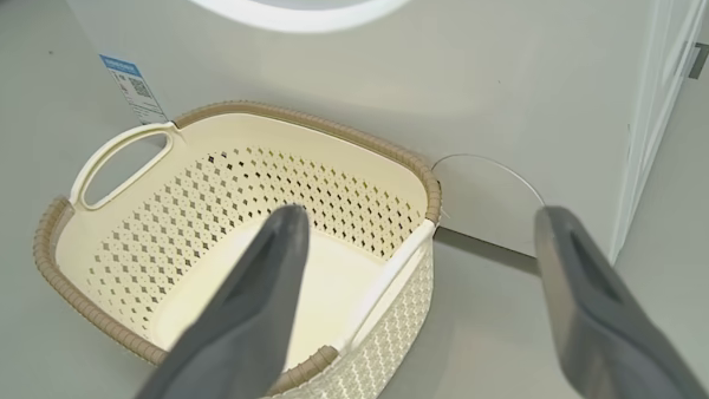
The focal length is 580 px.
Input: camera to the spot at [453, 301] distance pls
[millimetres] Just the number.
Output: 537
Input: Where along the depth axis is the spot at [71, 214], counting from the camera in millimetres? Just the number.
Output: 472
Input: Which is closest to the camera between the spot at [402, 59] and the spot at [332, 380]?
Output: spot at [332, 380]
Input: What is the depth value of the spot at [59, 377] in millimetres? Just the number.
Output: 558
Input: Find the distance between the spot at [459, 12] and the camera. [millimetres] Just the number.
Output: 383
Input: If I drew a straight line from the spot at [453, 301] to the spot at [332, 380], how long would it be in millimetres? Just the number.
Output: 194
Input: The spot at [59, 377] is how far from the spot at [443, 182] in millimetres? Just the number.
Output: 397
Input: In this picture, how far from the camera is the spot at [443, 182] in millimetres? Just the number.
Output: 511
